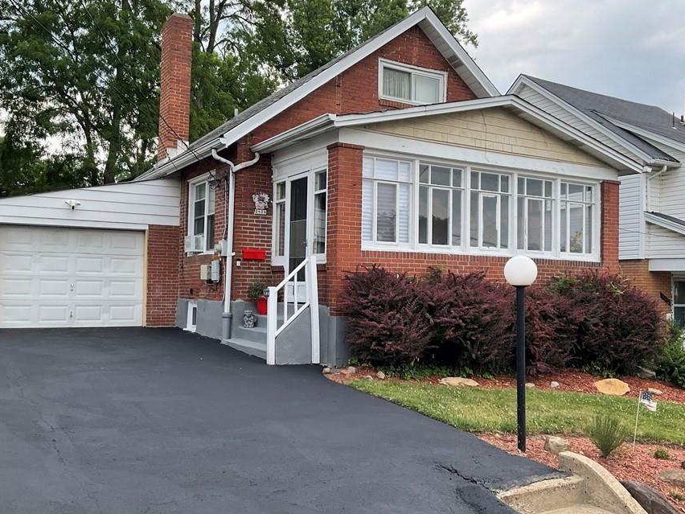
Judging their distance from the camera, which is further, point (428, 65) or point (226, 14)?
point (226, 14)

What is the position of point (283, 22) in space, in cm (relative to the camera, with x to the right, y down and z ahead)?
(-263, -1048, 2800)

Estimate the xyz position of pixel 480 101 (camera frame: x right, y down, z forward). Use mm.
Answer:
(2360, -2653, 10584)

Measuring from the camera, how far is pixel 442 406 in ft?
23.5

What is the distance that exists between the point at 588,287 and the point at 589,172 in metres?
2.44

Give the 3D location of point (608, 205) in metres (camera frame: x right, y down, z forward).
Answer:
(5.39, -1.04, 12.44)

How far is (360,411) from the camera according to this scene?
689 cm

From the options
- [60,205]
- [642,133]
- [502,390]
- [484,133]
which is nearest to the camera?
[502,390]

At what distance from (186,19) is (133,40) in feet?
20.5

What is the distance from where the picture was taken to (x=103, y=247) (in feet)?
44.8

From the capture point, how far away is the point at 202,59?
22.2 meters

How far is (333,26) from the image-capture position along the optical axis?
3054cm

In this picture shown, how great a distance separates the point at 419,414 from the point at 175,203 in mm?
9421

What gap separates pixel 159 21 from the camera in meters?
22.0

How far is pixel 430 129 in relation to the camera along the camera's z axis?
10462 mm

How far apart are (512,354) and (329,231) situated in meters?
3.56

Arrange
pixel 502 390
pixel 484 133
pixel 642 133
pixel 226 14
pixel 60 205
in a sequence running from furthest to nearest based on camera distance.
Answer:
pixel 226 14, pixel 642 133, pixel 60 205, pixel 484 133, pixel 502 390

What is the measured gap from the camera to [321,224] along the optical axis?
10480 millimetres

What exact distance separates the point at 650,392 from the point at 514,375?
12.2ft

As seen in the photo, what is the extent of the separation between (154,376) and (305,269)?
2.86 meters

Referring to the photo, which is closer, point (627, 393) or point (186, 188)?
point (627, 393)

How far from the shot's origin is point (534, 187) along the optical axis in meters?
11.8

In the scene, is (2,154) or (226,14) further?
(226,14)
